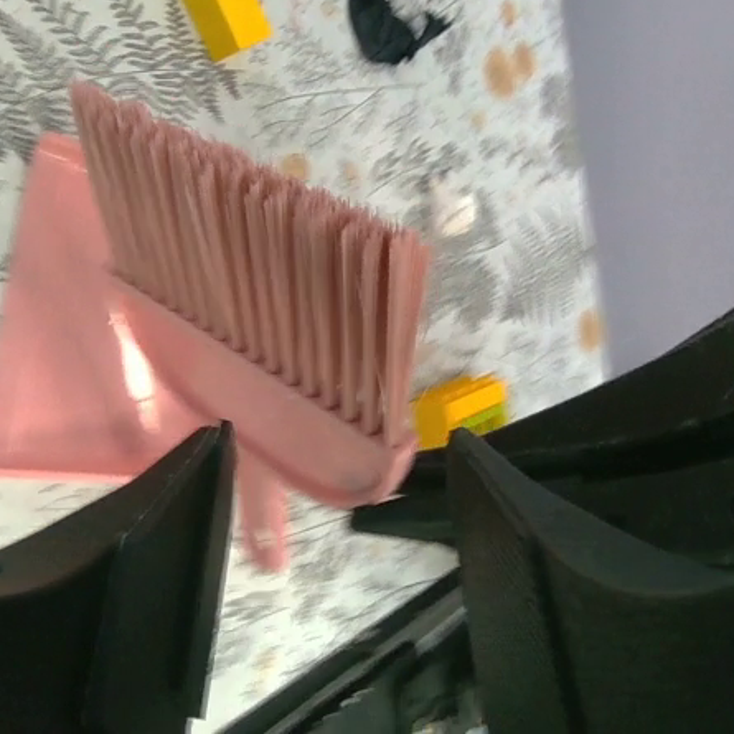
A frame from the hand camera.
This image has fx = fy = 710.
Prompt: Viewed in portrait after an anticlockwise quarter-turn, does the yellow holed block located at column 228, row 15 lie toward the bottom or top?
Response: bottom

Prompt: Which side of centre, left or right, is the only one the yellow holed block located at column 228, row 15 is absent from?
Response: right

